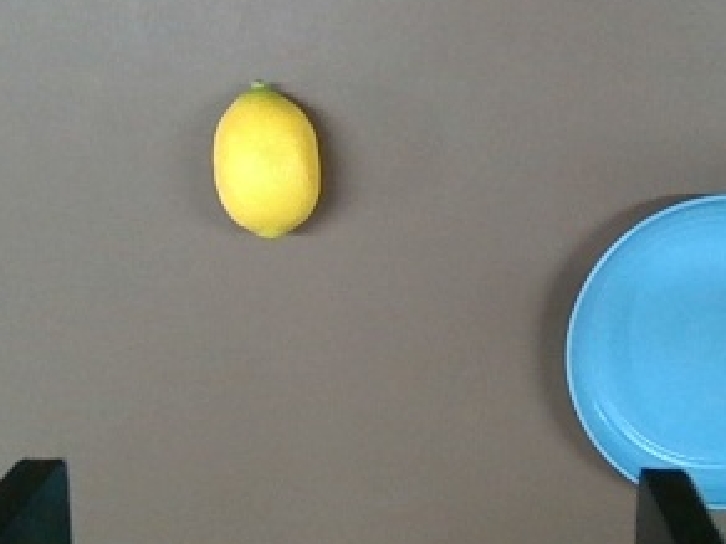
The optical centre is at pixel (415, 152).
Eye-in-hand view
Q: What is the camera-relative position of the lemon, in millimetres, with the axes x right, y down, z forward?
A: (-85, -3, 552)
